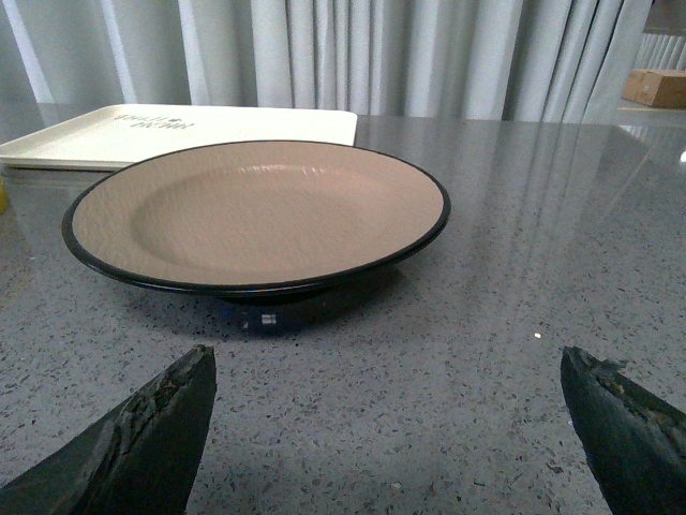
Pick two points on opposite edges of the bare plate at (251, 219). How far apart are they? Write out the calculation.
Physical size ≈ 20.2 cm
Edges: (63, 226), (448, 212)
Size in the image = sqrt((448 - 63)^2 + (226 - 212)^2) = 385 px
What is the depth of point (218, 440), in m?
0.167
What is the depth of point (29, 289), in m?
0.255
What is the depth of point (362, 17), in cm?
61.5
